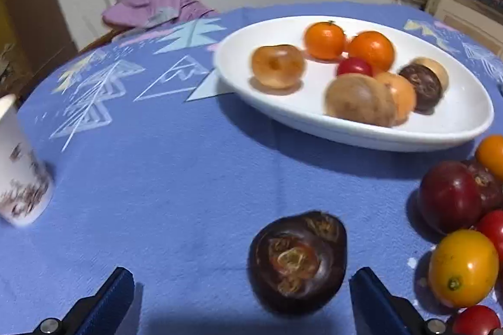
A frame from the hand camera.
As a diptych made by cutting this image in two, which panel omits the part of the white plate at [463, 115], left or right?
left
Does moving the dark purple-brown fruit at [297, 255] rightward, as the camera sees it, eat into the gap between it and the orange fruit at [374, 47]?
yes
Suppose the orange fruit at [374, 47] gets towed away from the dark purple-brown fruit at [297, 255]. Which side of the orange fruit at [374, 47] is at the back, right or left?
left
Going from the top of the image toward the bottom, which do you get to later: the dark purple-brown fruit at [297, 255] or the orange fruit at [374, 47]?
the dark purple-brown fruit
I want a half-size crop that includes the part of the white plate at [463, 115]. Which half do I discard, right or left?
left
